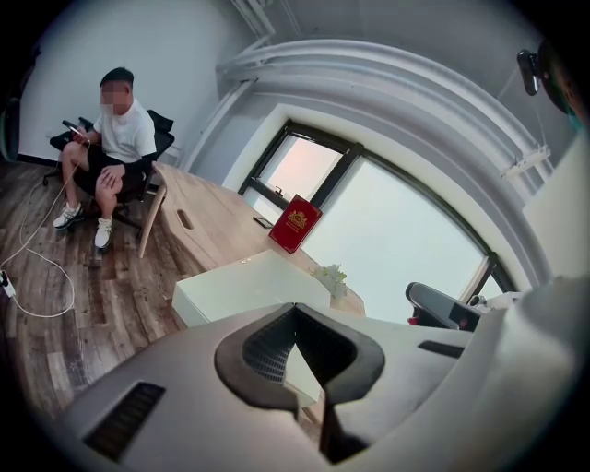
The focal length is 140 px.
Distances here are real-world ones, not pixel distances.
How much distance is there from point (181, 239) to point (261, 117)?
5.357 ft

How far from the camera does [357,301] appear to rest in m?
0.707

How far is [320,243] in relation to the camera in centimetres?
131.3

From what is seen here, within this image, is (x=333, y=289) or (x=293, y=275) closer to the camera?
(x=293, y=275)

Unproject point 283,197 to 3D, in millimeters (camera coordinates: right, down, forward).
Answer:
(-123, -410, 1467)

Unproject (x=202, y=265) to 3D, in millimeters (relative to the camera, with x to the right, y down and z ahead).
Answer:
(-211, 67, 281)

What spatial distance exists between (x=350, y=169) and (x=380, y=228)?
611mm

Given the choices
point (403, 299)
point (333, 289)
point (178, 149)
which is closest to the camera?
point (333, 289)

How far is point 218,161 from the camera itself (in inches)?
56.31

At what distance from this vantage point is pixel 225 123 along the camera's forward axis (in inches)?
59.39

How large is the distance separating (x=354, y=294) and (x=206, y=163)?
7.114 ft

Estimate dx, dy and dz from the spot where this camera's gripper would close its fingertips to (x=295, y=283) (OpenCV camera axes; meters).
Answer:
(-0.006, 0.068, 0.234)

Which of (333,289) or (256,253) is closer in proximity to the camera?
(256,253)

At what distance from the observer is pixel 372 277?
1108mm

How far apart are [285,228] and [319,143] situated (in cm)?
114.8

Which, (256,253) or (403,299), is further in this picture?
(403,299)

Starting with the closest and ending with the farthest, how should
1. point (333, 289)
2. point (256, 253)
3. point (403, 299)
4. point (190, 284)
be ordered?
1. point (190, 284)
2. point (256, 253)
3. point (333, 289)
4. point (403, 299)

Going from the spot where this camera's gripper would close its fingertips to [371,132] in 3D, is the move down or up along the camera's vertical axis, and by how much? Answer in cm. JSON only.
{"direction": "up", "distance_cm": 87.2}

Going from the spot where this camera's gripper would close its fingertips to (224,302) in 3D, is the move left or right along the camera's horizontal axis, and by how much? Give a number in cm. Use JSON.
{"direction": "left", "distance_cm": 10.8}

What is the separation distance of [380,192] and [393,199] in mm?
135

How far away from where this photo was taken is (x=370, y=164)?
3.833 ft

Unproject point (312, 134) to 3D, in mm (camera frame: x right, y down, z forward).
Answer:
(189, -1119, 1328)

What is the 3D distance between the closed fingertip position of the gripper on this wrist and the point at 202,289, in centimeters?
15.5

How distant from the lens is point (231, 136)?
1402 millimetres

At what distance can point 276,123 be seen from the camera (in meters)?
1.344

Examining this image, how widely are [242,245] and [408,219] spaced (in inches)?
51.74

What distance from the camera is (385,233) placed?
1093 mm
